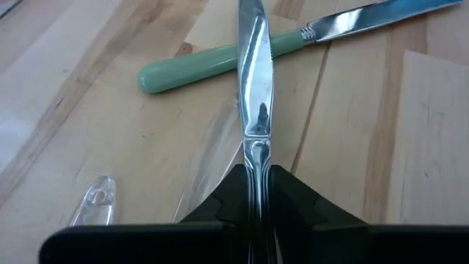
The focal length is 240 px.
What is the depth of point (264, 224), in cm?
8.7
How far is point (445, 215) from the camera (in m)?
0.097
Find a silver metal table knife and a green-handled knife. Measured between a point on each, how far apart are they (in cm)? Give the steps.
Silver metal table knife: at (254, 51), depth ≈ 11.5 cm
Green-handled knife: at (173, 72), depth ≈ 11.7 cm
Gap in the image plane ≈ 4.1 cm
Depth gap = 11.7 − 11.5 = 0.2 cm
Straight-line distance = √(gap in the image plane² + depth gap²) = √(4.1² + 0.2²) = 4.1 cm
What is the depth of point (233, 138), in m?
0.110
